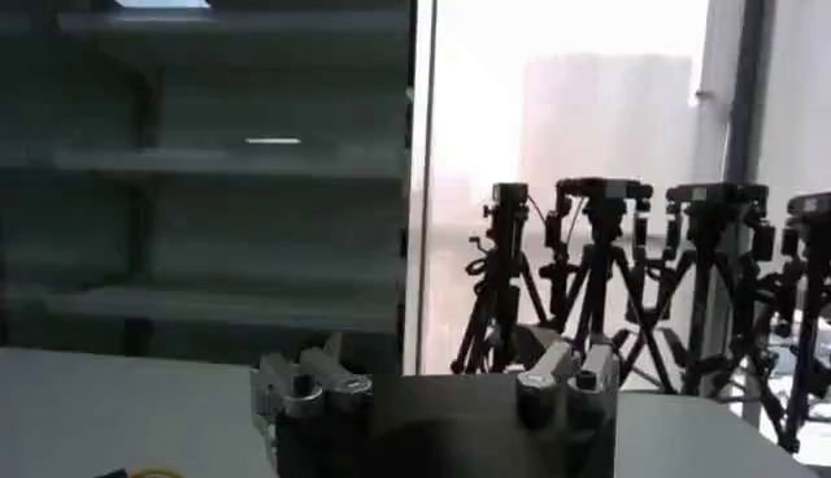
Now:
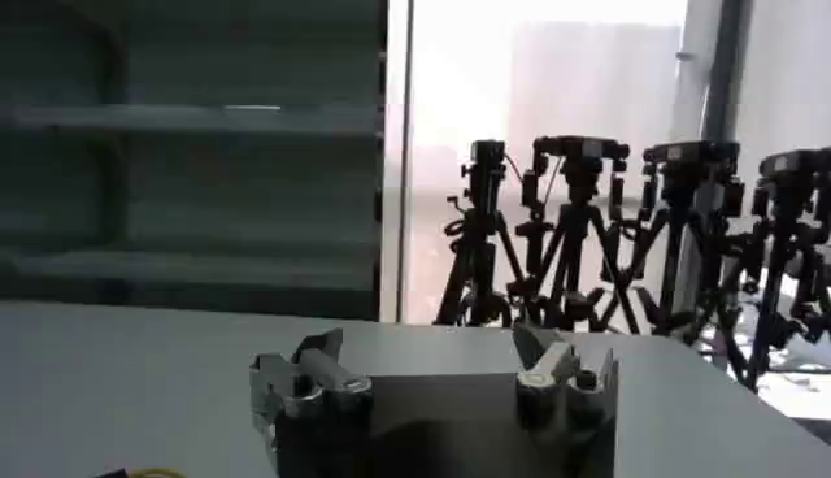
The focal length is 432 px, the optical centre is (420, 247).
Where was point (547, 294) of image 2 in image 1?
[571, 335]
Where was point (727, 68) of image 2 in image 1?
[747, 107]
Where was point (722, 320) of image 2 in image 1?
[756, 366]
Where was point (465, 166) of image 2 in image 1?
[487, 207]
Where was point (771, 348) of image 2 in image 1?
[811, 397]
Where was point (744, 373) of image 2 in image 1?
[782, 423]
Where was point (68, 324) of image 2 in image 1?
[101, 375]
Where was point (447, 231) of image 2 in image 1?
[468, 270]
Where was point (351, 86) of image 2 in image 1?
[373, 127]
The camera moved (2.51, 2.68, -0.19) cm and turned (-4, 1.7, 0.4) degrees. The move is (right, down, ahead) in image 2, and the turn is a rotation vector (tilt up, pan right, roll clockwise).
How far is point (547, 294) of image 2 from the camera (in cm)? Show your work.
Match in image 1: (571, 335)
Lens distortion: small
With the camera's turn undone = (571, 335) rotated by (4, -1.7, -0.4) degrees = (556, 302)
Parallax in x = 556 - 547 = 9 px, too small to triangulate
Depth by eye: about 117.7 cm
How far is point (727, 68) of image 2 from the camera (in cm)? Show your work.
Match in image 1: (747, 107)
Lens distortion: small
With the camera's turn undone = (747, 107) rotated by (4, -1.7, -0.4) degrees = (734, 74)
Parallax in x = 734 - 727 = 7 px, too small to triangulate
Depth by eye: about 146.3 cm
